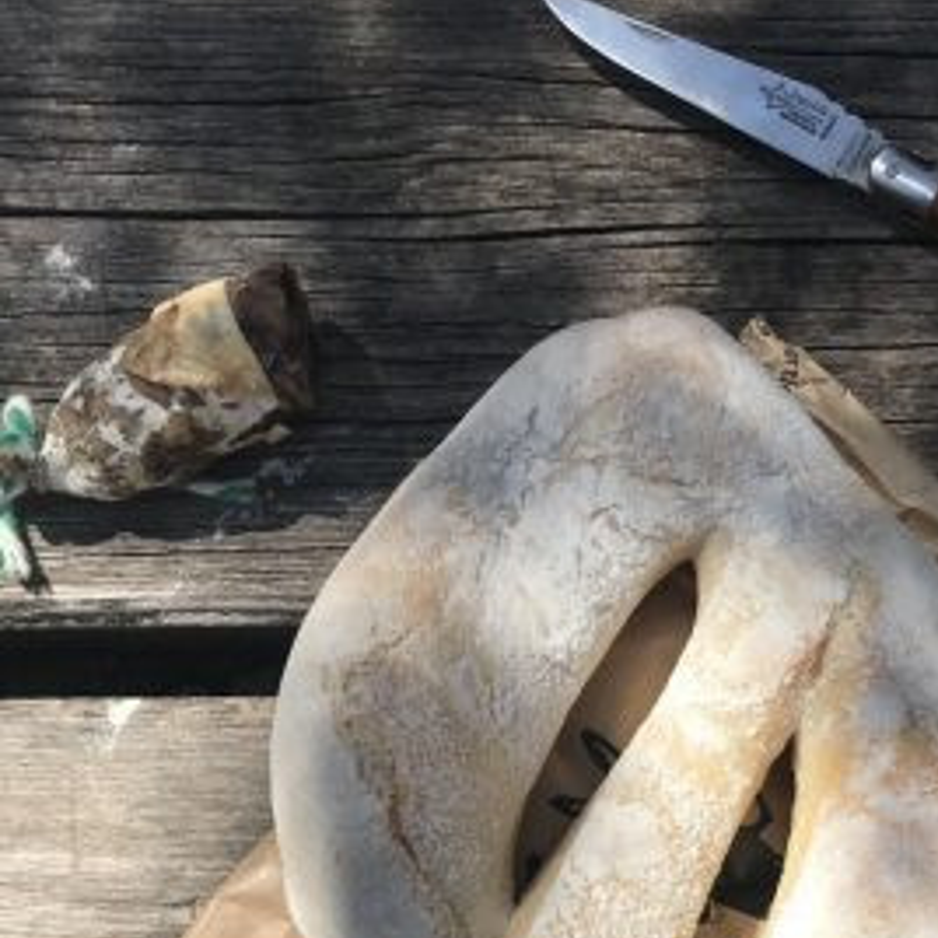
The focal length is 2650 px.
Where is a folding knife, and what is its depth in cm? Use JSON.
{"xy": [908, 187], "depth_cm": 70.6}
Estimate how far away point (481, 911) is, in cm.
64.1
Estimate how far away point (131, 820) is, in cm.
71.0
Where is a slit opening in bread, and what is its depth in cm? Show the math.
Pixel: (603, 719)
Edge pixels: (516, 901), (691, 565)
Size in the image = √((691 - 516)² + (901 - 565)²) = 379 px
True size ≈ 9.8 cm
Distance from the camera = focal length × true size / size in the image = 2650 × 9.8 / 379 = 68.5 cm
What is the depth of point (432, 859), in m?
0.638
